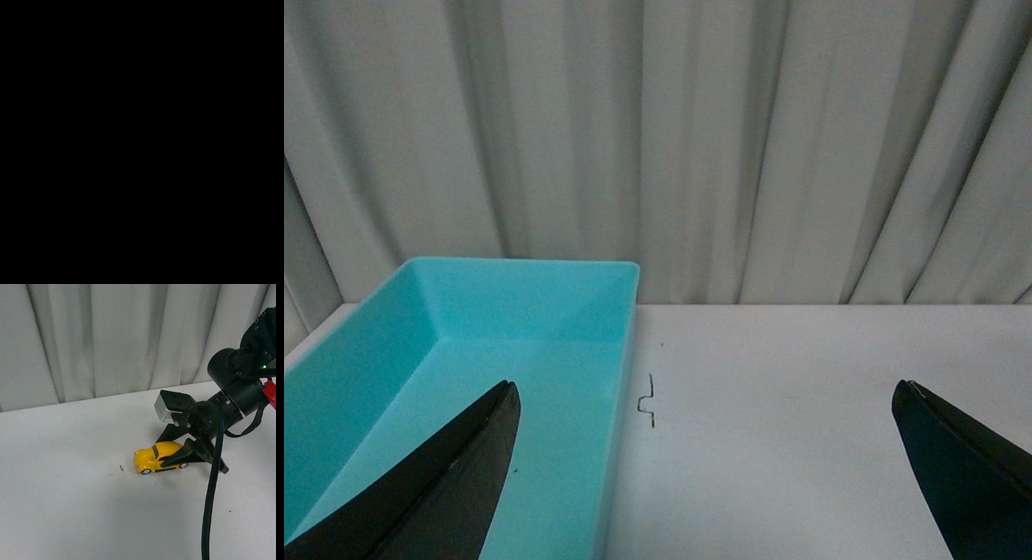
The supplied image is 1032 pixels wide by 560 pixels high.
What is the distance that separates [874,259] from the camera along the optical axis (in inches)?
22.10

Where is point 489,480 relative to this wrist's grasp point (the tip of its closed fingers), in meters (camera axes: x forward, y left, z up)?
(-0.015, 0.040, -0.015)

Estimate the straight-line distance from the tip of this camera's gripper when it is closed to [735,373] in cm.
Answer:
39.8

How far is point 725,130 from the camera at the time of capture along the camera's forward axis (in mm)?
462

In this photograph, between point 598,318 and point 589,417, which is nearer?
point 589,417

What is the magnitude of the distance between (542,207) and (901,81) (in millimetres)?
385

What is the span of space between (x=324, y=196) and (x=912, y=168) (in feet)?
2.08

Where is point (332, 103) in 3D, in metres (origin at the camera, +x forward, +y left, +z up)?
(0.449, 0.316, 0.178)

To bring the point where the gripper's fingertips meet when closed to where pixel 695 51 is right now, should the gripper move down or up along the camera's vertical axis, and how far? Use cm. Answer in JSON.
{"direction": "up", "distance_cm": 23.3}

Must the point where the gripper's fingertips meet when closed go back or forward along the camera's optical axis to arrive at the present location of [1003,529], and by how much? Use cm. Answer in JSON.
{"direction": "back", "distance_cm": 2.8}

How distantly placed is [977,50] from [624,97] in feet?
1.07

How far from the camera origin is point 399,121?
46.4cm

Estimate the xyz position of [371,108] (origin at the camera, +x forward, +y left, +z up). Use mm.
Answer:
(458, 284, 178)

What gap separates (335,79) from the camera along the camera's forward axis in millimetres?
442

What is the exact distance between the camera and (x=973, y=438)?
80 mm

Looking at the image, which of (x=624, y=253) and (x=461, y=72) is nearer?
(x=461, y=72)

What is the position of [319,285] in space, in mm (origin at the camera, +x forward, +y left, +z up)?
(548, 403, 2)

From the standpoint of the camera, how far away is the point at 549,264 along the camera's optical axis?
47.4 centimetres

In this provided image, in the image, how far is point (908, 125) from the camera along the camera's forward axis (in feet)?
1.57

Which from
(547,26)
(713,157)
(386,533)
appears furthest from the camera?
(713,157)

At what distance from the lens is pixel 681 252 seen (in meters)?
0.55

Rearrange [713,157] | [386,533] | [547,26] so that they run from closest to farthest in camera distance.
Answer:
[386,533], [547,26], [713,157]

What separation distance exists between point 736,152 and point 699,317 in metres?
0.20

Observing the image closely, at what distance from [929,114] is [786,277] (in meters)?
0.23

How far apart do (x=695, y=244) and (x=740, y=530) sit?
1.002ft

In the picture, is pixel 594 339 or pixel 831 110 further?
pixel 594 339

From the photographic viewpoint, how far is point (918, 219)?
53.0 cm
